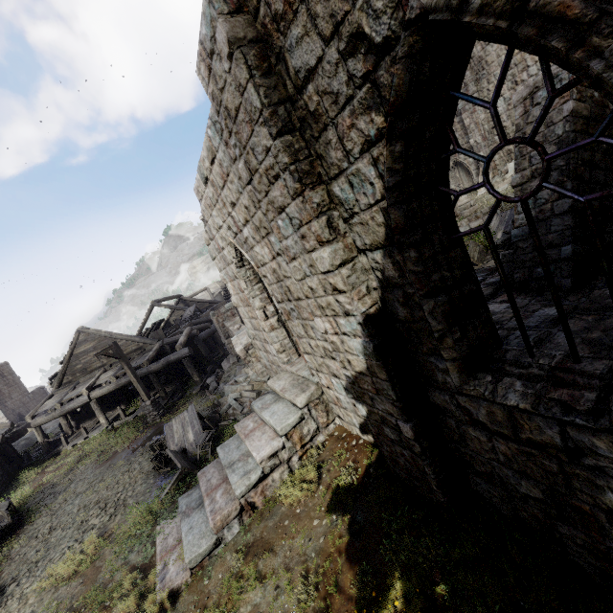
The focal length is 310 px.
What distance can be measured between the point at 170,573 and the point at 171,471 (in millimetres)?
4369

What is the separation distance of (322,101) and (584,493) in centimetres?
453

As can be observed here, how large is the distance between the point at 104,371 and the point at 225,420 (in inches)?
512

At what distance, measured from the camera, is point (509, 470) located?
3523 mm

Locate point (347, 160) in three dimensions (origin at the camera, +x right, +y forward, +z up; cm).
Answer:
(43, 326, 155)

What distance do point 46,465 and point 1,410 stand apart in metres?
20.5

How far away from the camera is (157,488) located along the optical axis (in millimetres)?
10078

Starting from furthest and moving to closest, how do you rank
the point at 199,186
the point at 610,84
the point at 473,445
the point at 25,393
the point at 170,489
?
the point at 25,393 → the point at 170,489 → the point at 199,186 → the point at 473,445 → the point at 610,84

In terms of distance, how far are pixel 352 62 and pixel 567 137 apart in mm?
6215

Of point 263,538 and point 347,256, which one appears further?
point 263,538

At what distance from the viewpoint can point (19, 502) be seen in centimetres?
1391

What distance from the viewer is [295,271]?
15.8ft

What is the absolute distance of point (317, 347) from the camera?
671 centimetres

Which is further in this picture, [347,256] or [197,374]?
[197,374]

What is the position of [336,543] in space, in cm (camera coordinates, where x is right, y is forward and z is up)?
(51, 521, -403)

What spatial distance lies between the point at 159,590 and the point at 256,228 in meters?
7.72

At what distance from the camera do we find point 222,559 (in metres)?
6.40

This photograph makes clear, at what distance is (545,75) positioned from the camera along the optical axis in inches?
76.0

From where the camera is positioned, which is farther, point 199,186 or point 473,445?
point 199,186

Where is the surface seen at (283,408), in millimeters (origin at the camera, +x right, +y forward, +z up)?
(-620, 8102, -2696)

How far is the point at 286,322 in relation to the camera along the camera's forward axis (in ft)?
25.0

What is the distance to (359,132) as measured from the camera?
2.94 meters

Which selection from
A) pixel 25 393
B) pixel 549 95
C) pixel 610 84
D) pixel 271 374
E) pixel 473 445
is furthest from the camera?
pixel 25 393
